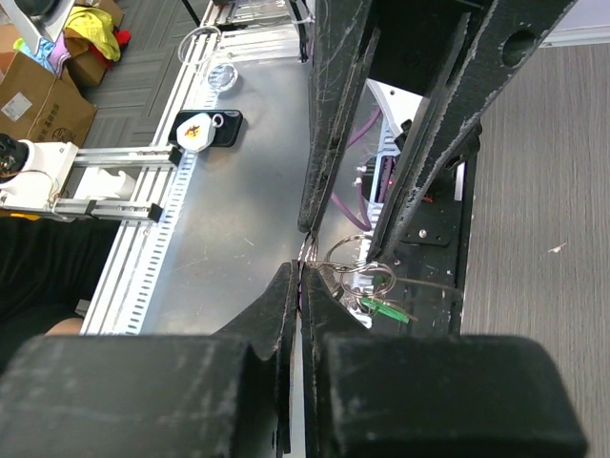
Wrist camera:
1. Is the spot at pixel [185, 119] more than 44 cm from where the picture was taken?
yes
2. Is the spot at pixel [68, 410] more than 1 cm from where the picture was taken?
yes
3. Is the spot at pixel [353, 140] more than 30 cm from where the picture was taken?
yes
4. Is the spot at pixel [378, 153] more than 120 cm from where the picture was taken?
no
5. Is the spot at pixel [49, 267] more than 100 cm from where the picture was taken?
no
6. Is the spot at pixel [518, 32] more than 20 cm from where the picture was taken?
no
